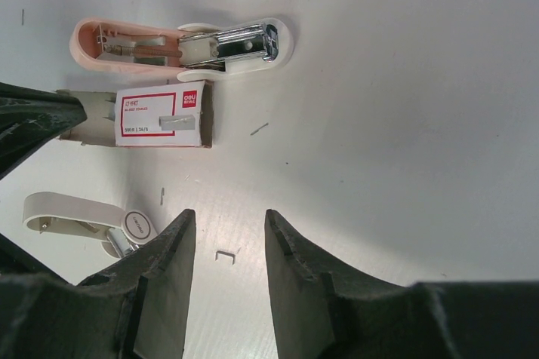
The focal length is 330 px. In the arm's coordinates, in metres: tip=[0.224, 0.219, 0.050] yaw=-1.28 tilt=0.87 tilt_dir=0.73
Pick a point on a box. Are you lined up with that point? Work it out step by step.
Box: at (161, 114)
Where the gripper would land if lowered vertically: (266, 198)
Gap right in the image ≈ -0.064 m
Gap up in the image ≈ 0.049 m
Image right, in the arm's axes = (cos(yaw), sin(yaw)) = (cos(-1.28), sin(-1.28)) = (0.287, -0.958)
Image up, in the arm's axes = (-sin(yaw), cos(yaw)) = (0.958, 0.287)
Move = gap right × image right + gap up × image up = -0.064 × (0.287, -0.958) + 0.049 × (0.958, 0.287) = (0.029, 0.075) m
Target = tip + move = (0.224, 0.219) + (0.029, 0.075) = (0.253, 0.294) m
Distance to move = √(0.029² + 0.075²) = 0.080 m
Lined up (within 0.02 m)? 0.080 ≥ 0.02, so no
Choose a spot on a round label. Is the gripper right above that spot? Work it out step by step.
Round label: at (138, 227)
Where the gripper would land if lowered vertically: (266, 198)
Gap right in the image ≈ -0.086 m
Gap up in the image ≈ -0.024 m
Image right, in the arm's axes = (cos(yaw), sin(yaw)) = (cos(-1.28), sin(-1.28)) = (0.287, -0.958)
Image up, in the arm's axes = (-sin(yaw), cos(yaw)) = (0.958, 0.287)
Move = gap right × image right + gap up × image up = -0.086 × (0.287, -0.958) + (-0.024) × (0.958, 0.287) = (-0.048, 0.075) m
Target = tip + move = (0.224, 0.219) + (-0.048, 0.075) = (0.176, 0.294) m
Distance to move = √((-0.048)² + 0.075²) = 0.089 m
Lined up (within 0.02 m)? 0.089 ≥ 0.02, so no
